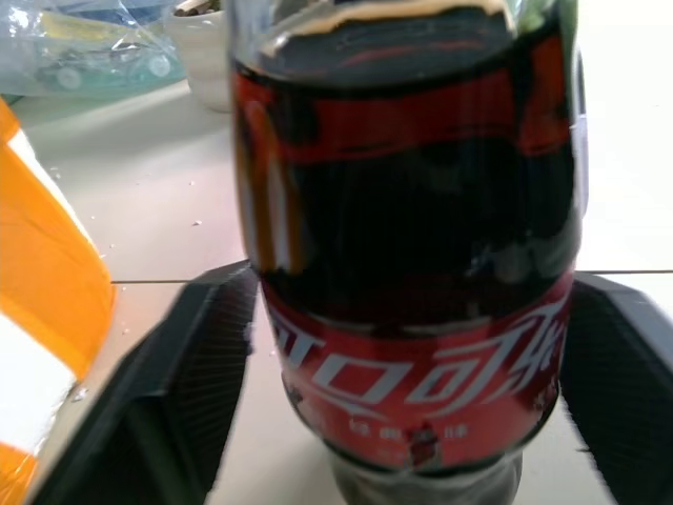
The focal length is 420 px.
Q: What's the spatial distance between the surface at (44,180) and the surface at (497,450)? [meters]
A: roughly 0.178 meters
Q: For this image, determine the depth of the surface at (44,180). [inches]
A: roughly 6.3 inches
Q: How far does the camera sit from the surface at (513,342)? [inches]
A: roughly 2.4 inches
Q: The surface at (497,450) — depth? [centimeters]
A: roughly 6.8 centimeters
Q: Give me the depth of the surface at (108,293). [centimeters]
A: roughly 19.0 centimeters
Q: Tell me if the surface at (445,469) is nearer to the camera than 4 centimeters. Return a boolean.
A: false
